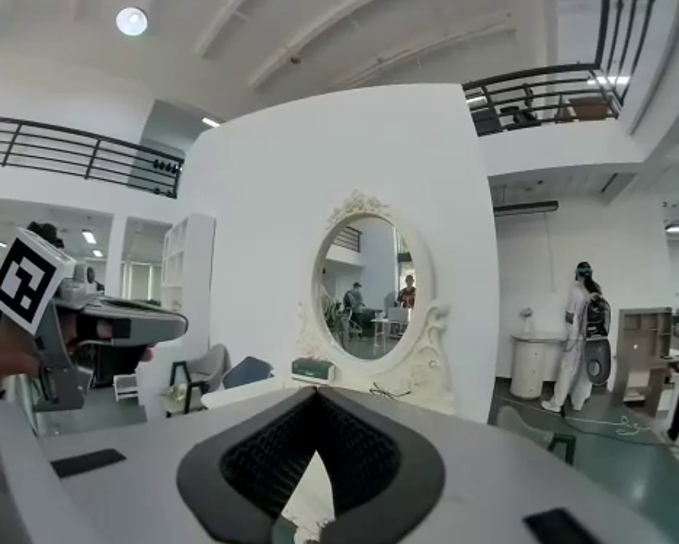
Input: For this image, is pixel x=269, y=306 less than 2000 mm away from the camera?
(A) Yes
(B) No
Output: (A) Yes
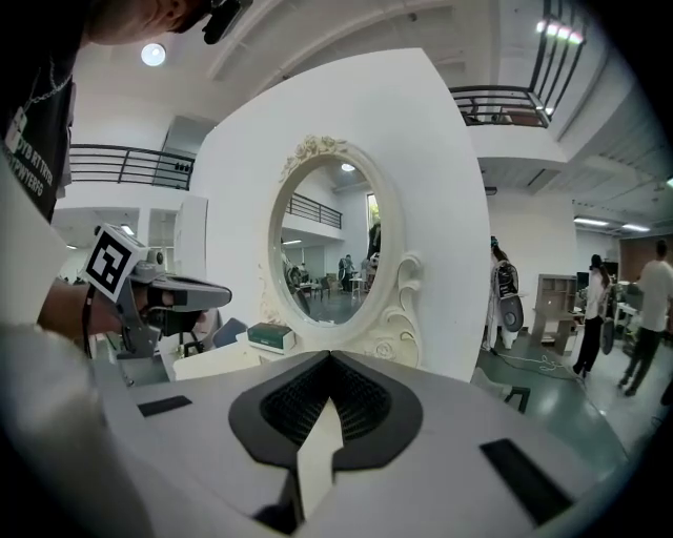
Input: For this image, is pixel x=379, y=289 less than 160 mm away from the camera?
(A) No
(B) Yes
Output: (A) No
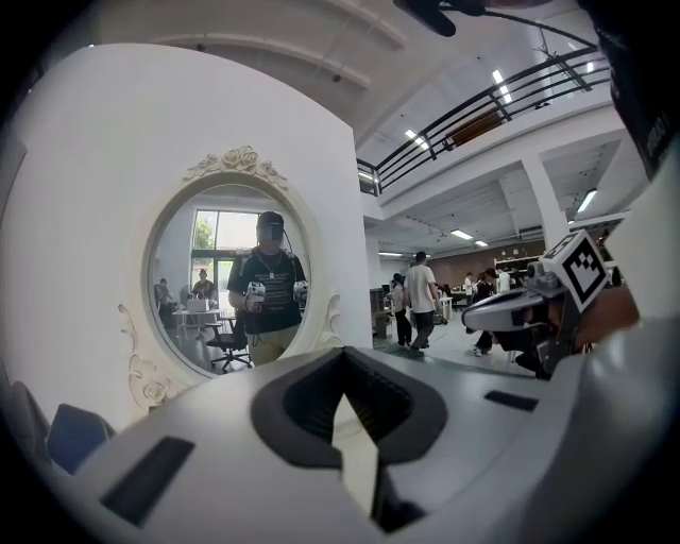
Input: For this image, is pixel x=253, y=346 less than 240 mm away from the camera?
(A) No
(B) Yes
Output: (A) No
